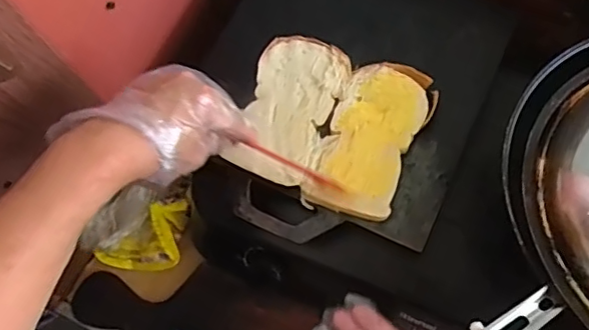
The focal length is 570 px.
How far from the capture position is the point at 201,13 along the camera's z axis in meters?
0.762

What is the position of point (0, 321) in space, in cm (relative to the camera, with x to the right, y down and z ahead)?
(-18.1, 9.7, 38.7)

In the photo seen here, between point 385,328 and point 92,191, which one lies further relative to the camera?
point 385,328

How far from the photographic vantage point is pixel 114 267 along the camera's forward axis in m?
0.734

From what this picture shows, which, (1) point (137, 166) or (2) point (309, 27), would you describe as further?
(2) point (309, 27)

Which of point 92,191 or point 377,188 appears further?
point 377,188

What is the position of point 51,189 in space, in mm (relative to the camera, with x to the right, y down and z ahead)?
(-159, 16, 406)

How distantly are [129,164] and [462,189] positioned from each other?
437 mm

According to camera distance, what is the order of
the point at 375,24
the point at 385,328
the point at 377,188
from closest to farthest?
the point at 385,328
the point at 377,188
the point at 375,24

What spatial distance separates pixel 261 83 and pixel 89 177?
23.1cm

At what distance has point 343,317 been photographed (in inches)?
20.04

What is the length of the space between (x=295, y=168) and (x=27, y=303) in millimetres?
251

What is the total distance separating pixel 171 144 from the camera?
1.453ft

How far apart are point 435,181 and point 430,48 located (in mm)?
152

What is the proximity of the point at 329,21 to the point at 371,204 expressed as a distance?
0.224m

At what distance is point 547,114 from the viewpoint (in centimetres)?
48.6

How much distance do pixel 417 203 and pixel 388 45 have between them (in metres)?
0.185

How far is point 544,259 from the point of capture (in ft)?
1.389

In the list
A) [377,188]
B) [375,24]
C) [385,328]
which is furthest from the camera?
[375,24]

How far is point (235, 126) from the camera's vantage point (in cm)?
49.6

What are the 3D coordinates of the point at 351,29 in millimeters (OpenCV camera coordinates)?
(65, -152, 635)

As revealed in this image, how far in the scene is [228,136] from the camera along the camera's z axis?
0.505 m

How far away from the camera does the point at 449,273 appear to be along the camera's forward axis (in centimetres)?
73.3
